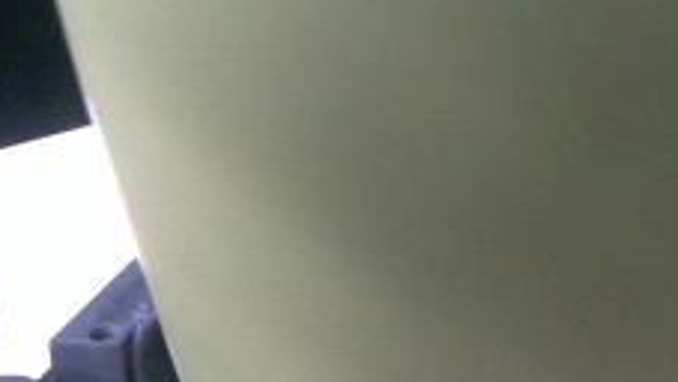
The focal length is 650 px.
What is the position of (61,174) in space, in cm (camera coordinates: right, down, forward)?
(-18.8, -1.1, 46.6)

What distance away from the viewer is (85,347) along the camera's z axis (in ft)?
0.222

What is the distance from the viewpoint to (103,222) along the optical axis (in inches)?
16.66

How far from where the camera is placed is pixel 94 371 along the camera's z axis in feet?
0.225

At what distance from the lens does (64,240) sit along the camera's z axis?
40.9 cm

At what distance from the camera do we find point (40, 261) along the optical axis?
39.4 cm

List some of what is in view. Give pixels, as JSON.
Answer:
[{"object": "green cup", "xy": [554, 177]}]

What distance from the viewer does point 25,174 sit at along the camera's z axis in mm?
466

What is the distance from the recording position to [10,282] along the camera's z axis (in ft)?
1.244

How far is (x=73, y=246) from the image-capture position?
403 mm
